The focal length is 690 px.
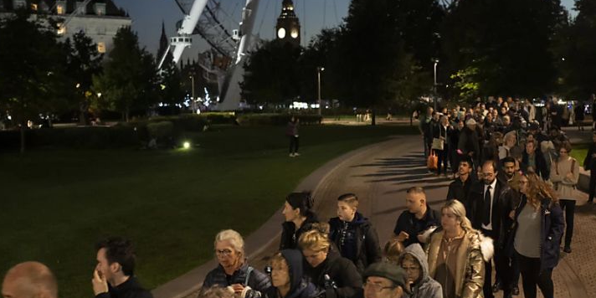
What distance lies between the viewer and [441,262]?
617 cm

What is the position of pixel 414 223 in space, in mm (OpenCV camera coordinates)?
(1218, 772, 7188)

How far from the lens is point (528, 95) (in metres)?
53.9

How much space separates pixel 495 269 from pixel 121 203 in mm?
11844

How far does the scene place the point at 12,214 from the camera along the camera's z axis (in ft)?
56.0

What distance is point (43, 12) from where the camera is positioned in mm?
43640

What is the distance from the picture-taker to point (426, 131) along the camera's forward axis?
2537 centimetres

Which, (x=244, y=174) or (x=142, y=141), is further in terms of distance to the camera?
(x=142, y=141)

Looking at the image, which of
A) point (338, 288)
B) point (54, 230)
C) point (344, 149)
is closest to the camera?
point (338, 288)

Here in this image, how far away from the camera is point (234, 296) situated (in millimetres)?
3930

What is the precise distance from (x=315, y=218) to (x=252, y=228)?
809cm

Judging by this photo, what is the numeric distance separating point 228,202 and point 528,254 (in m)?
11.0

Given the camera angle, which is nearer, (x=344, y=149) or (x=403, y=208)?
(x=403, y=208)

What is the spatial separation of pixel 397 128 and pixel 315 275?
52.8m

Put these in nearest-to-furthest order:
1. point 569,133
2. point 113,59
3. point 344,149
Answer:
point 344,149, point 569,133, point 113,59

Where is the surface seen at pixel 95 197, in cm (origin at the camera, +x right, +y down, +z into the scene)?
(-576, 137, 1978)

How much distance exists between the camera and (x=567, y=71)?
169 feet

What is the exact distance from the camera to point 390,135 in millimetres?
48053

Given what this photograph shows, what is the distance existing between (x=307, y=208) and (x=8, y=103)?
37.1 meters

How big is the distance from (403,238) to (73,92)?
50.6 meters

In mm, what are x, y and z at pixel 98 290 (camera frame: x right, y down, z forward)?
(-1374, 977, 4797)

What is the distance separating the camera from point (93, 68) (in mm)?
80138
